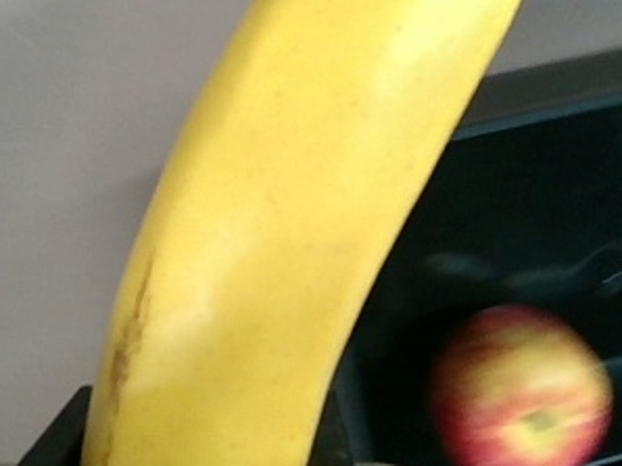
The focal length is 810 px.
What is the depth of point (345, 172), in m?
0.11
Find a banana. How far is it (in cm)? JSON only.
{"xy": [343, 80], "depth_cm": 11.0}
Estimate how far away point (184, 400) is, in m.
0.12
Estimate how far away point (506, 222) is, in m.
0.39
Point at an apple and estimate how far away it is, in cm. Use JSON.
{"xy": [520, 387], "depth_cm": 33.6}
